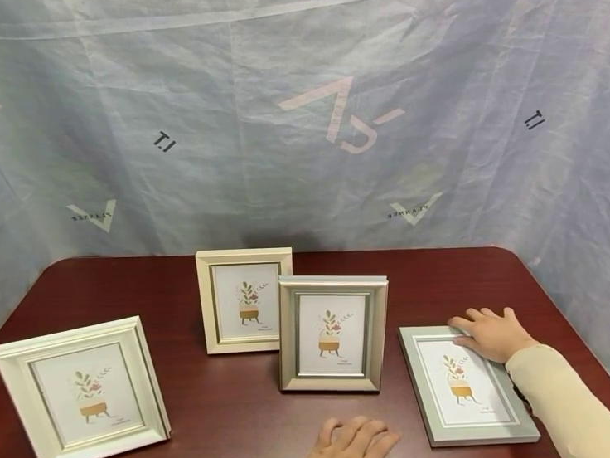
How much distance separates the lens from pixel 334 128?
1.984ft

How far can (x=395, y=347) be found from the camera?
68.1 centimetres

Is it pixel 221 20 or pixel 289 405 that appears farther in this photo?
pixel 289 405

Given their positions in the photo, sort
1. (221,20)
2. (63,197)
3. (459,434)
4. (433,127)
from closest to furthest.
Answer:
1. (221,20)
2. (459,434)
3. (433,127)
4. (63,197)

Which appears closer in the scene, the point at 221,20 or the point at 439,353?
the point at 221,20

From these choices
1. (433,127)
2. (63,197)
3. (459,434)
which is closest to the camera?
(459,434)

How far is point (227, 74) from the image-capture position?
535 mm

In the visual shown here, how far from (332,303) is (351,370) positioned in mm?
127

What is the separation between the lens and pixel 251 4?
475 millimetres

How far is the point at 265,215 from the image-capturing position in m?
0.75

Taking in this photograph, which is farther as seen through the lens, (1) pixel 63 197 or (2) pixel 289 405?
(1) pixel 63 197

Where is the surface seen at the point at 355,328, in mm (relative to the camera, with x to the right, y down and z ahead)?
(73, 157, 573)

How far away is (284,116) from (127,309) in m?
0.50

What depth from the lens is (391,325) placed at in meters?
0.70

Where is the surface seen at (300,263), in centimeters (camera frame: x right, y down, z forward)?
(-1.1, 8.4, 86.3)

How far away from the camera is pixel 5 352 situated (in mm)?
447

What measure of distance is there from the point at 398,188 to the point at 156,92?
45.7 cm

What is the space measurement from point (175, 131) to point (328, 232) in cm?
36.7

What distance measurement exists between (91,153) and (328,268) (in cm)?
51.0

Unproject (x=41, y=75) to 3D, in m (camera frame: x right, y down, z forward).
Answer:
(-0.383, -0.247, 0.560)

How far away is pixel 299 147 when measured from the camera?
632 millimetres

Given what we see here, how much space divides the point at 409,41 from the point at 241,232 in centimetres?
48.3

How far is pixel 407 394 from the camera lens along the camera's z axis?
59.8cm
